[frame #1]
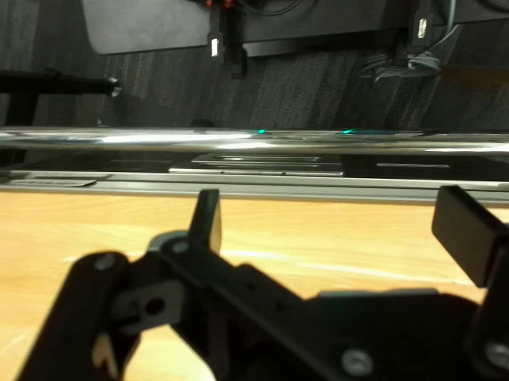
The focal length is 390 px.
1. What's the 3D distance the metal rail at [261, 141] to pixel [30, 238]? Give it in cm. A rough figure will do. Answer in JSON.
{"answer_cm": 28}
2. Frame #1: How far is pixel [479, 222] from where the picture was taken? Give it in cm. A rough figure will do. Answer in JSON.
{"answer_cm": 13}
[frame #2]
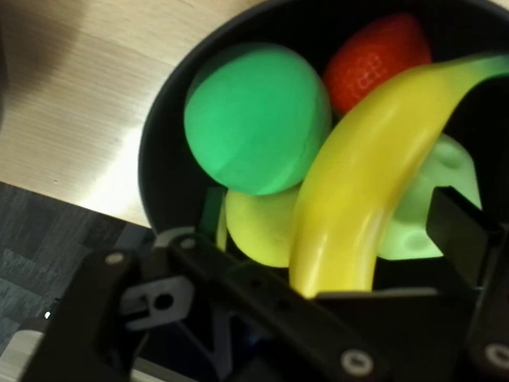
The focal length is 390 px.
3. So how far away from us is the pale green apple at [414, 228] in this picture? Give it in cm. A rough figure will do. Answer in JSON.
{"answer_cm": 16}
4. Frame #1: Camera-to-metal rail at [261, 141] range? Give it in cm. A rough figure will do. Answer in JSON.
{"answer_cm": 38}
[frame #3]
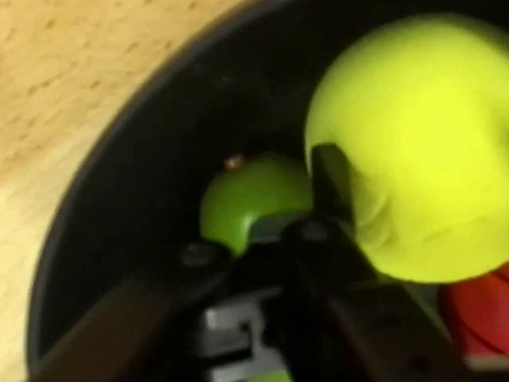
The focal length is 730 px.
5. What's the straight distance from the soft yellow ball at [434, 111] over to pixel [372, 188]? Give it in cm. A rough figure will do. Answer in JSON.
{"answer_cm": 2}
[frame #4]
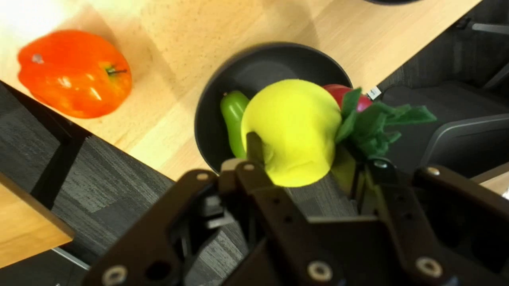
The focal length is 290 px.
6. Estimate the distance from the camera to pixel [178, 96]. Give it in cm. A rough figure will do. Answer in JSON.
{"answer_cm": 34}
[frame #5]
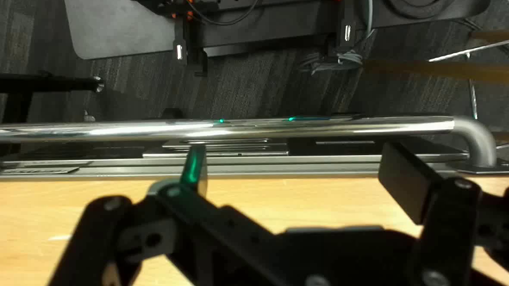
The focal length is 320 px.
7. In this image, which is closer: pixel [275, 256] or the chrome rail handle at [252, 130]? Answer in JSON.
{"answer": "pixel [275, 256]"}
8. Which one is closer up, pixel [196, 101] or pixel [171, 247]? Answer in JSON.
{"answer": "pixel [171, 247]"}
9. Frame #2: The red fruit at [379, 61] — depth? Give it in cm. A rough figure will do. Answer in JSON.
{"answer_cm": 15}
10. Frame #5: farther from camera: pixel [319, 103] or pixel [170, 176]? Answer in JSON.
{"answer": "pixel [319, 103]"}
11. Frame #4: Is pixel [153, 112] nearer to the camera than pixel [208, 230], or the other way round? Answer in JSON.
{"answer": "pixel [208, 230]"}
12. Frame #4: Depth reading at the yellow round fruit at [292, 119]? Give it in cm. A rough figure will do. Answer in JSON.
{"answer_cm": 16}
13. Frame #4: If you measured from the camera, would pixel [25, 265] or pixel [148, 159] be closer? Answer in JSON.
{"answer": "pixel [148, 159]"}
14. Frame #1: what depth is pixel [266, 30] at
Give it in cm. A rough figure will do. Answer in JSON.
{"answer_cm": 47}
